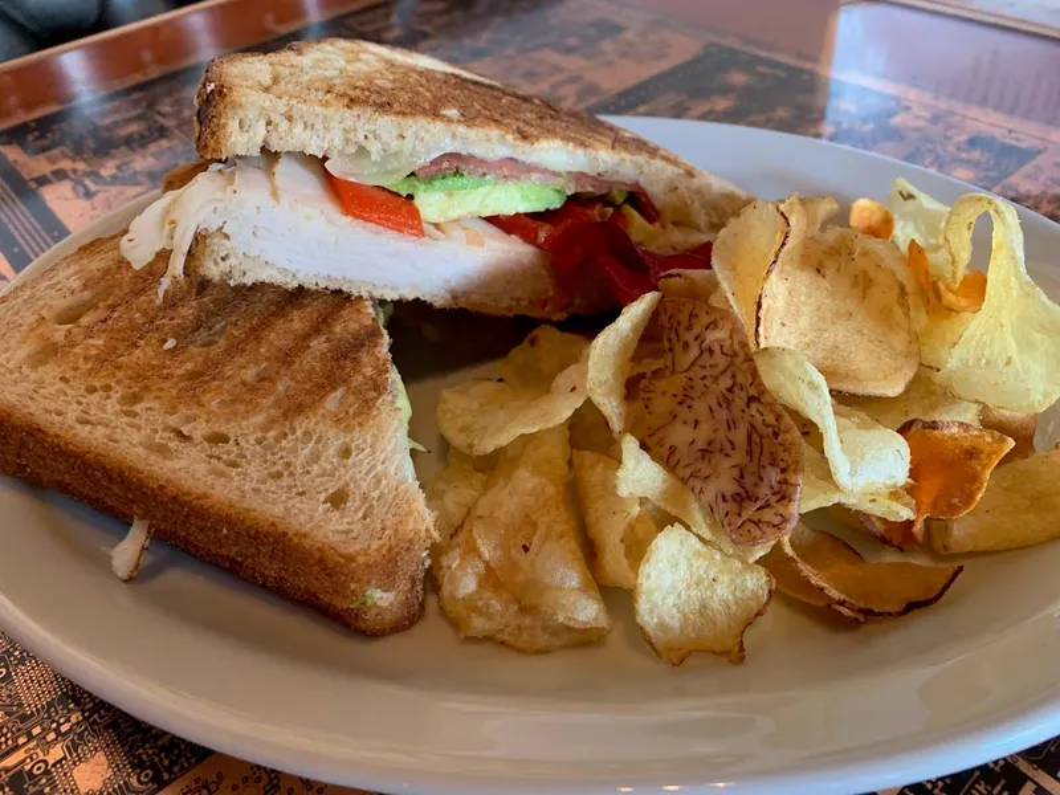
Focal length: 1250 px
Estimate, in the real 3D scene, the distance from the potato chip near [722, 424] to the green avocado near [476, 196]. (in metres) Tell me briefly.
About 0.096 meters apart.
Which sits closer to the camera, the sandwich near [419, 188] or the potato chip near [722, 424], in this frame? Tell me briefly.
The potato chip is closer.
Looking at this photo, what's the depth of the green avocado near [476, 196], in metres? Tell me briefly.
It's about 0.294 meters away.
